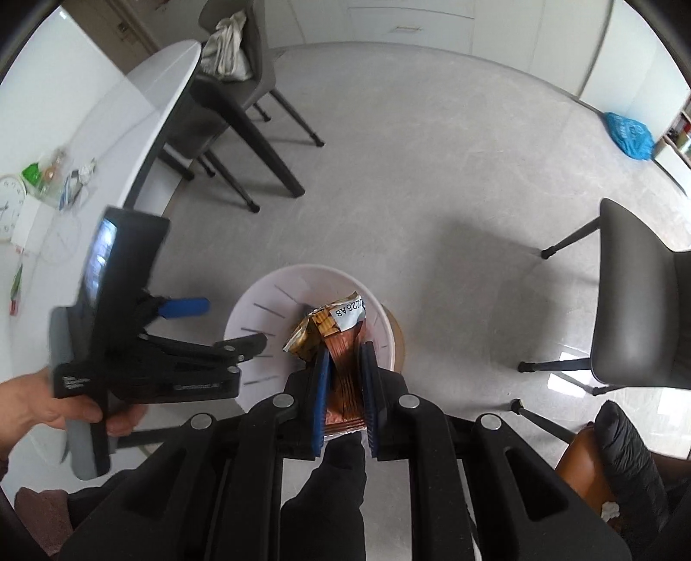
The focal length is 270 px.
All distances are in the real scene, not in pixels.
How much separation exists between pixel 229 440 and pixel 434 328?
0.833m

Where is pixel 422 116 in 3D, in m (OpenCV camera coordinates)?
(0.368, -0.798, 1.041)

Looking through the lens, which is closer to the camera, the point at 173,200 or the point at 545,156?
the point at 545,156

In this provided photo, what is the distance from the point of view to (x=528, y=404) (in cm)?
69.4

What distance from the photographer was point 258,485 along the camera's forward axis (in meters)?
0.045

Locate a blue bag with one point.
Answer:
(628,134)

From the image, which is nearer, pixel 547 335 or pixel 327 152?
pixel 547 335

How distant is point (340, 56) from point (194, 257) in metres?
1.554

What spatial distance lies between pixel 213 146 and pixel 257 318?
1.326 metres

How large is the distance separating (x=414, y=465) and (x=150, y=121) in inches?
16.78

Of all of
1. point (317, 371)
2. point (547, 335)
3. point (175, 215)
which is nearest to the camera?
point (317, 371)

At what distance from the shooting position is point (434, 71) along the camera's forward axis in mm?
1110

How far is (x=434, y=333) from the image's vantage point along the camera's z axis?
0.821 metres

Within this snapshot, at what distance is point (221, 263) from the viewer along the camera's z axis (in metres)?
1.030

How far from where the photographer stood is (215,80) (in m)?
0.462

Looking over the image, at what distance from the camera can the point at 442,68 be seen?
1107mm

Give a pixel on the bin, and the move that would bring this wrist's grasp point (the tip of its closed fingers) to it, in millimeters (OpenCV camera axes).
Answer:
(267,302), offset (-126, -8, 294)

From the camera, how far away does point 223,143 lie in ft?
4.054

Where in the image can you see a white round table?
(142, 112)

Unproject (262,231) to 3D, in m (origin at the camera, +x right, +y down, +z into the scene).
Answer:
(-0.329, -0.218, 1.029)
